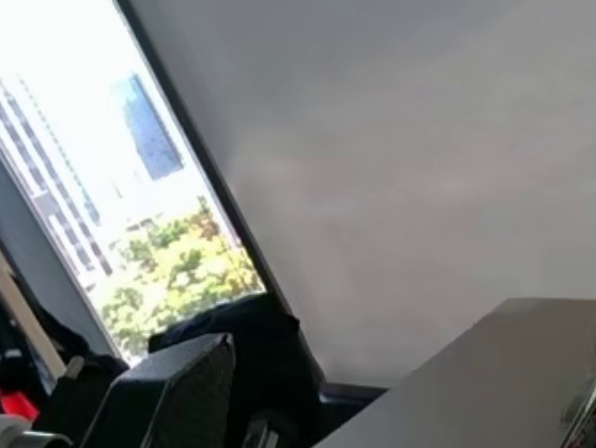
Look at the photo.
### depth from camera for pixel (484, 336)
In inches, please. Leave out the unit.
30.4

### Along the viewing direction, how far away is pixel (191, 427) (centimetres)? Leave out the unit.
8.1

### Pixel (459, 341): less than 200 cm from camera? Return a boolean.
True

